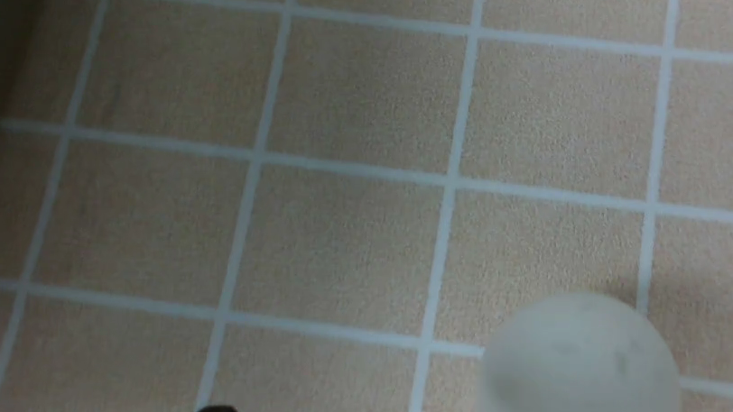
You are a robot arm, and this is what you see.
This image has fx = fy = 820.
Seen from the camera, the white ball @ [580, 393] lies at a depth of 14.2 cm.
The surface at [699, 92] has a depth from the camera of 19.5 cm.
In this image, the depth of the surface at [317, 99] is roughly 20.8 cm.
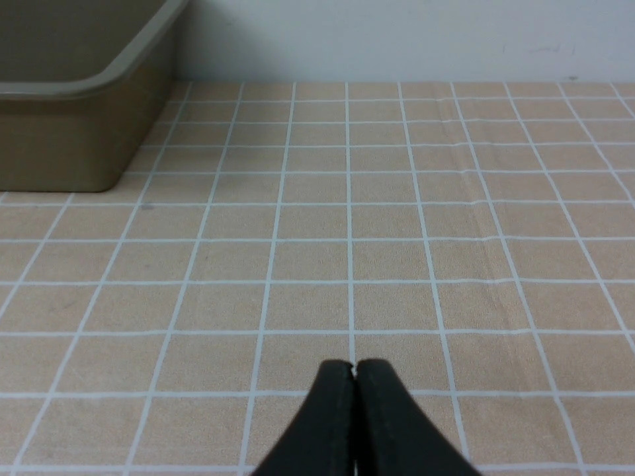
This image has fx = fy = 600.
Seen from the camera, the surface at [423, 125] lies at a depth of 49.8 cm.
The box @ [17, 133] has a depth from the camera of 38.1 cm.
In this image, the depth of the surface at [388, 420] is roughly 8.9 cm.
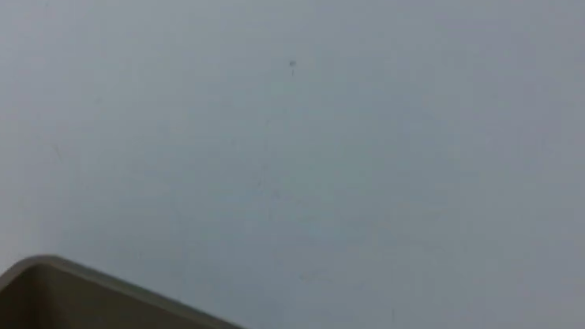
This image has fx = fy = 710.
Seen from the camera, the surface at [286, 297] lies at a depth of 64.2 cm.
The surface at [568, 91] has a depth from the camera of 41.6 cm.
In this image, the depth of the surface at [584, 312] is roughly 51.5 cm.
